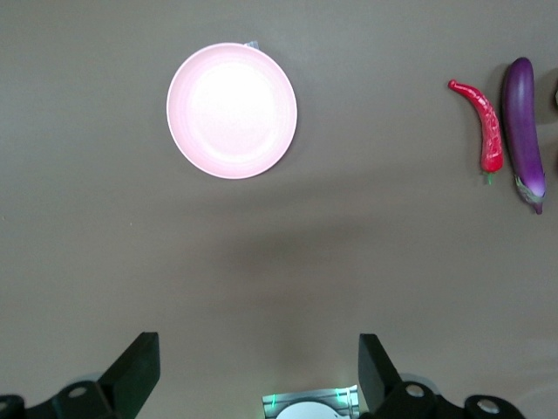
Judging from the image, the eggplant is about 23.0 centimeters long.
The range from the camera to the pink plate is 52.6 centimeters.
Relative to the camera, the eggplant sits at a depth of 49.8 centimeters.
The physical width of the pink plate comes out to 19.7 centimeters.
